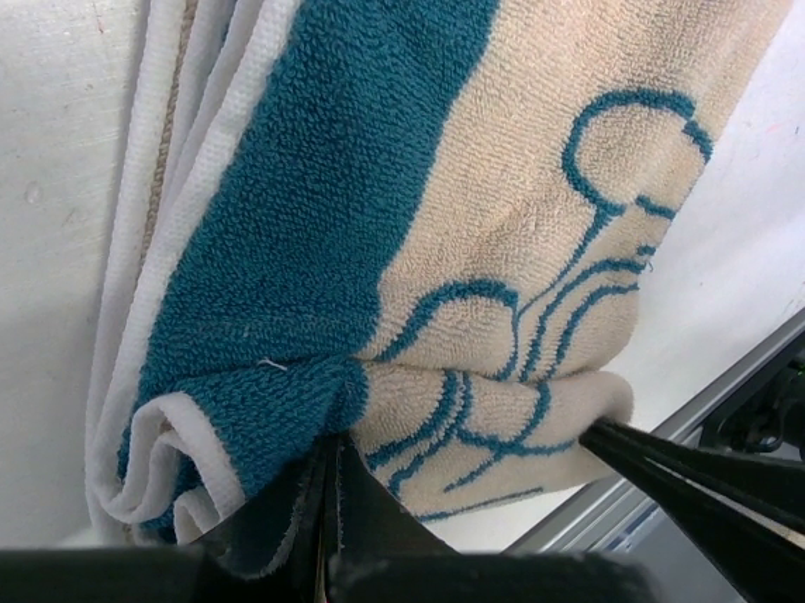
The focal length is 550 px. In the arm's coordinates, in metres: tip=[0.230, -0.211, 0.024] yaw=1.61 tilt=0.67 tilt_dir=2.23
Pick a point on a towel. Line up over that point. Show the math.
Towel: pixel (510, 211)
Going straight down, the gripper lands at: (306, 405)
Error right in the picture ≈ 0.049 m
Error up in the picture ≈ 0.055 m
Picture right, in the arm's axes = (cos(yaw), sin(yaw)) = (cos(1.61), sin(1.61)) = (-0.039, 0.999)
Picture up, in the arm's axes = (-sin(yaw), cos(yaw)) = (-0.999, -0.039)
Move = error right · picture right + error up · picture up = 0.049 · (-0.039, 0.999) + 0.055 · (-0.999, -0.039) = (-0.057, 0.047) m
Goal = tip + move = (0.230, -0.211) + (-0.057, 0.047) = (0.173, -0.164) m
Length of the move = √((-0.057)² + 0.047²) = 0.074 m
Lined up before moving (within 0.02 m)? 0.074 ≥ 0.02, so no
